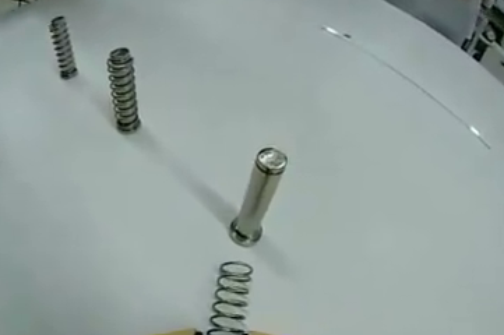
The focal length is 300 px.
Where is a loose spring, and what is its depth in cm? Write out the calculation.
Location: (232, 309)
Endpoints: (210, 315), (245, 321)
Apparent size = √((245 − 210)² + (321 − 315)²) = 36 px
Actual size ≈ 1.7 cm
Depth = focal length × actual size / apparent size = 300 × 1.7 / 36 = 14.2 cm
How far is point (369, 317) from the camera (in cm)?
13.6
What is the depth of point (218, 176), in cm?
17.8
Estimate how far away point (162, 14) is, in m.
0.324
